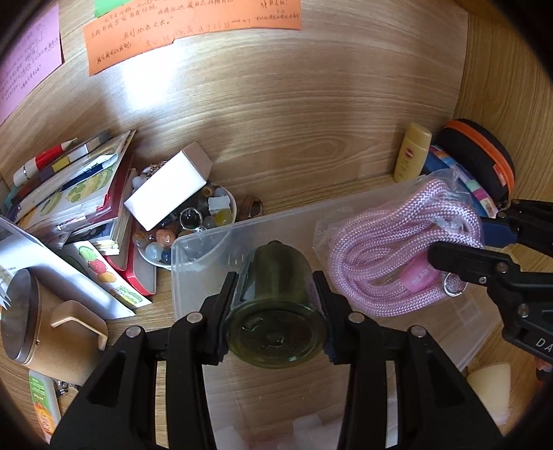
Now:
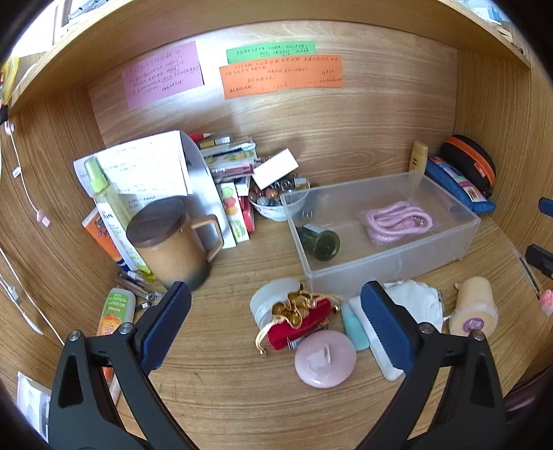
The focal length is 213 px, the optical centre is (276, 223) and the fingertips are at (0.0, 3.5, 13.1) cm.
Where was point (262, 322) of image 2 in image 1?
out of view
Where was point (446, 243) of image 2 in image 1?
[481, 325]
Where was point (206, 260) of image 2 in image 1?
[97, 349]
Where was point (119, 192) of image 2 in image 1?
out of view
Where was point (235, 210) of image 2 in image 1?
[112, 277]
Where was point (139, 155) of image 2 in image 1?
out of view
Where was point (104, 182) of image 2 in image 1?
out of view
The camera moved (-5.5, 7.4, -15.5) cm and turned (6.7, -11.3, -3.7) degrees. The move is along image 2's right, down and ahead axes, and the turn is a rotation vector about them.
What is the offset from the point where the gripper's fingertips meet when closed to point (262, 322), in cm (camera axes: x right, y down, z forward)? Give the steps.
Same point in image 1: out of view, so can't triangulate
Depth ~ 19.3 cm
Right of the camera ~ -1.3 cm
Down from the camera ~ 9.7 cm
Offset = (right, down, depth) - fingertips = (-1.3, 9.7, 19.3) - (0.0, 3.5, 13.1) = (-1.3, 6.2, 6.2) cm
Between the fingers? no
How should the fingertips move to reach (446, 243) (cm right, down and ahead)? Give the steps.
Same point in image 1: (481, 325)
Lens distortion: too large to triangulate
Depth ~ 19.7 cm
Right of the camera ~ 20.8 cm
Down from the camera ~ 2.5 cm
Offset = (right, down, depth) - fingertips = (20.8, 2.5, 19.7) - (0.0, 3.5, 13.1) = (20.8, -1.0, 6.6) cm
Between the fingers? no
